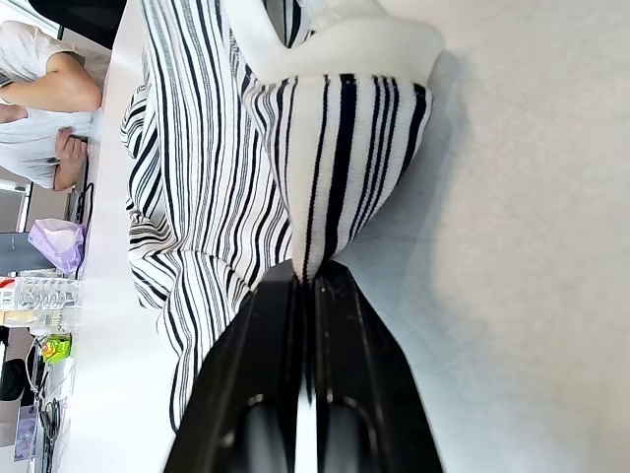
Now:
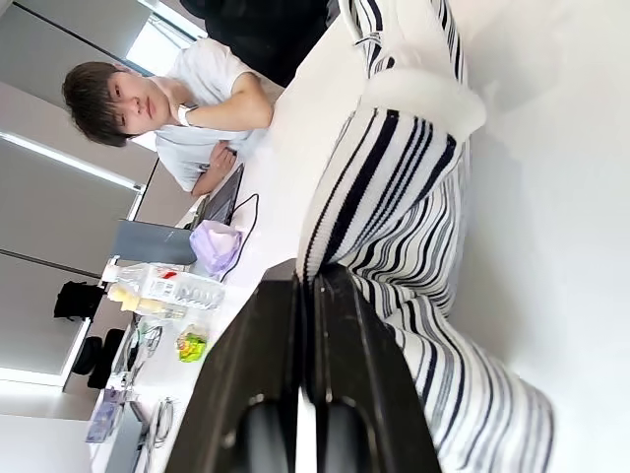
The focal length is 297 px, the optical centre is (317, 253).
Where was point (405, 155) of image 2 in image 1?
moved
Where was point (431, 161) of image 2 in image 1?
moved
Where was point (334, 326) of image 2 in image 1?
on the gripper
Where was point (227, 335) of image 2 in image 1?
on the gripper
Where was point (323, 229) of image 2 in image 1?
moved
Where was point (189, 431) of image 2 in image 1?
on the gripper
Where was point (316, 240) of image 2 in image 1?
moved
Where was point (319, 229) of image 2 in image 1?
moved
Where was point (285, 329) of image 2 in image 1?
on the gripper
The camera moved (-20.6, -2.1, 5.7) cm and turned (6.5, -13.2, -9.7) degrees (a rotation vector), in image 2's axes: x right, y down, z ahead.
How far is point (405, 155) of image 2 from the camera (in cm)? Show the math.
Same point in image 1: it moved, so can't triangulate
Depth by eye ≈ 8.0 cm
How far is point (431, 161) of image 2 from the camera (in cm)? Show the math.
Same point in image 1: it moved, so can't triangulate
Depth by eye ≈ 8.4 cm
